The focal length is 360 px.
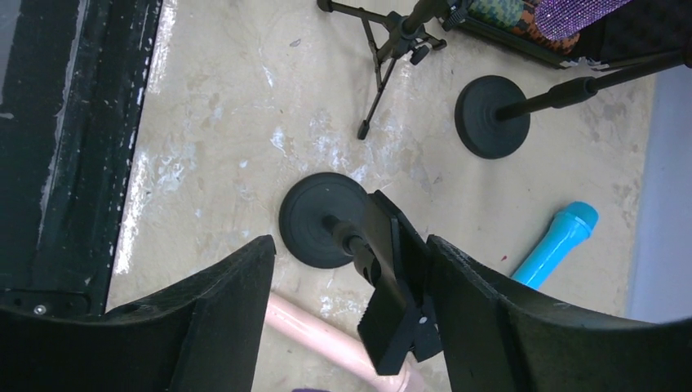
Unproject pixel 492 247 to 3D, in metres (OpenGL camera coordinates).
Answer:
(0.190, -0.064, -0.479)

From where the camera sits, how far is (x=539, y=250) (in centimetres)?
47.3

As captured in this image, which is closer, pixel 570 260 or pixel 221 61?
pixel 221 61

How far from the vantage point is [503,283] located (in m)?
0.094

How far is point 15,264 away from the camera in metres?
0.328

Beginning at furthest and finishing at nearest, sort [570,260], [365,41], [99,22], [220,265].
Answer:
[570,260] > [365,41] > [99,22] > [220,265]

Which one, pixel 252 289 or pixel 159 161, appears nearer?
pixel 252 289

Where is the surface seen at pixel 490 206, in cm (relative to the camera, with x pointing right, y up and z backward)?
(18.5, -0.7, -47.7)

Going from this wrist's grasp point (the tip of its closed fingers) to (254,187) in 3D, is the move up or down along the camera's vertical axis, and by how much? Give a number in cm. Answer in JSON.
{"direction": "up", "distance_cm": 4.1}

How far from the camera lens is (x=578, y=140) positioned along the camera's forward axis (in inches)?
20.37

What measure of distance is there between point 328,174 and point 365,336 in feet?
0.836

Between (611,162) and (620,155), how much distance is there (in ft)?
0.071

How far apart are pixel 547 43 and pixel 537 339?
0.504 meters

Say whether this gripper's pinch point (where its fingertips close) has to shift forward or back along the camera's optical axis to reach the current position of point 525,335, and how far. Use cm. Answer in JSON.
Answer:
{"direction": "back", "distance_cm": 7.6}

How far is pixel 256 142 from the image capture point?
39.4 centimetres

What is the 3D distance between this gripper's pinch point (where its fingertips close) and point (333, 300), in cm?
28.7

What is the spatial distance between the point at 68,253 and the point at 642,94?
79.4 cm

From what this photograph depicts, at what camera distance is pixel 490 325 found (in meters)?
0.089

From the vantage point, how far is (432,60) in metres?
0.451

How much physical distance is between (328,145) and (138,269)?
242 mm

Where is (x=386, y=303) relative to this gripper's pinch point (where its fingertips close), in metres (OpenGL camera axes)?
(0.017, -0.020, -0.012)

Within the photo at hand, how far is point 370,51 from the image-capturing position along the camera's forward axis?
1.408ft

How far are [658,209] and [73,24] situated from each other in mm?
803

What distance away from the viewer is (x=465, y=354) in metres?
0.105

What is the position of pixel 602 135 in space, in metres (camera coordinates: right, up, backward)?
(0.378, 0.098, -0.530)

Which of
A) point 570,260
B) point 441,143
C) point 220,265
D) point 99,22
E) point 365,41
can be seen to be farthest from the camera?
point 570,260

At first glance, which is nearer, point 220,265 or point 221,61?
point 220,265
